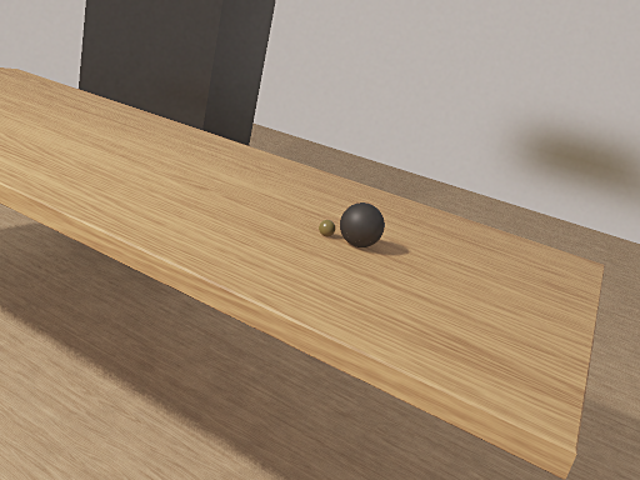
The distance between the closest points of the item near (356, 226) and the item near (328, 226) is 9 mm.
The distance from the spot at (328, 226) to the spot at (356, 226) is 55 mm.
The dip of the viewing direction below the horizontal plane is 18 deg.
